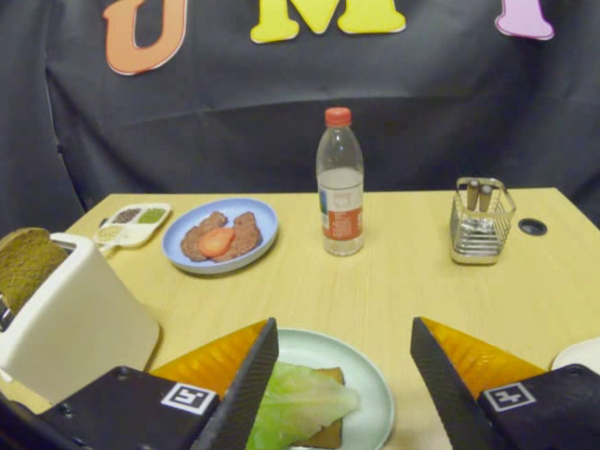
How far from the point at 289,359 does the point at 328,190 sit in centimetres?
24.8

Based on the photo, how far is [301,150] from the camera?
0.710 meters

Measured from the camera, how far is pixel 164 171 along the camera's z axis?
2.593 feet

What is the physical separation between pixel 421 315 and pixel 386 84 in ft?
1.822

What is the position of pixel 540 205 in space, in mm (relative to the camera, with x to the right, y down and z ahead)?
(482, -32, 465)

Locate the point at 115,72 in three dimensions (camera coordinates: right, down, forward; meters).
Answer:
(-0.559, -0.465, 0.623)

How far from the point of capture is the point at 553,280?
30.0cm

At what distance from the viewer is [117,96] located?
66.4cm

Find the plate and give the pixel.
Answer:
(369, 420)

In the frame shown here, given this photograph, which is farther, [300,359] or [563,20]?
[563,20]

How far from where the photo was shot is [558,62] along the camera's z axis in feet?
1.375

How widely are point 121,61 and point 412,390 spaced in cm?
100.7

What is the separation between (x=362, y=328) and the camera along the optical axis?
327 mm

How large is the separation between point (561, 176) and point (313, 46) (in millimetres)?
785

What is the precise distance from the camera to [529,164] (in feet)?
2.019

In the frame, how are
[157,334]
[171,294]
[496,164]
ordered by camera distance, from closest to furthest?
[157,334], [171,294], [496,164]

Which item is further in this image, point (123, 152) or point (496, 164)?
point (123, 152)

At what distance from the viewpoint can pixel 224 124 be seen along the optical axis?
69.5 centimetres
